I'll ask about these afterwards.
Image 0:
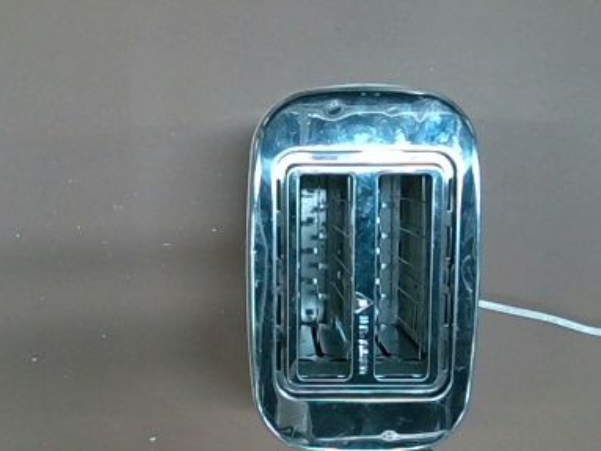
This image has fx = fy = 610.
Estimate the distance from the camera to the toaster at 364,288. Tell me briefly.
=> 409 mm from the camera.
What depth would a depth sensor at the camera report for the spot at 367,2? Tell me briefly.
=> Depth: 568 mm.
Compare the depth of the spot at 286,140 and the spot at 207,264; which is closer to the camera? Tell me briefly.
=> The spot at 286,140 is nearer.
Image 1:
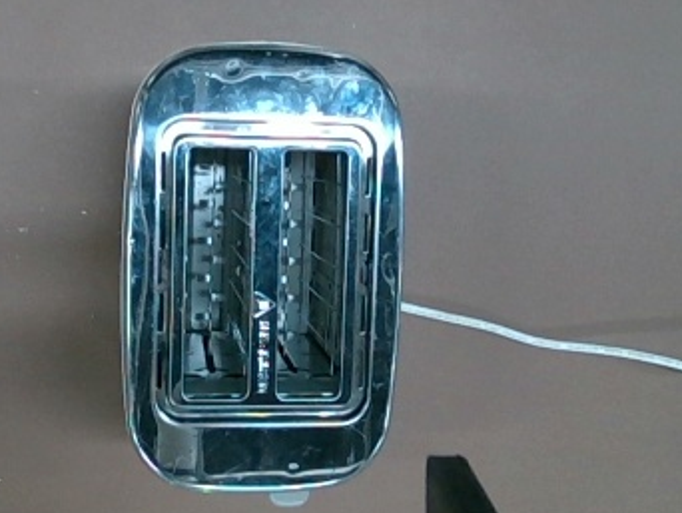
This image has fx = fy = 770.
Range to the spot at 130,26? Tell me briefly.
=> Its depth is about 557 mm.
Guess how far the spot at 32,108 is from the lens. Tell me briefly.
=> Somewhere near 551 mm.
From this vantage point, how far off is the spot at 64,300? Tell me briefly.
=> Roughly 576 mm from the viewpoint.
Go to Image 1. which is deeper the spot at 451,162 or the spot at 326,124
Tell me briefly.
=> I'd go with the spot at 451,162.
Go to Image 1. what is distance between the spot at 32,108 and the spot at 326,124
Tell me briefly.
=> Around 261 mm, point to point.
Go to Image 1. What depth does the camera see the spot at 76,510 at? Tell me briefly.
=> About 599 mm from the camera.
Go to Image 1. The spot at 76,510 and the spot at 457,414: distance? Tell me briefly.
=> Roughly 312 mm.
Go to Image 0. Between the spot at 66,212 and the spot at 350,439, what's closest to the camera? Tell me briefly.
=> I'd say the spot at 350,439.
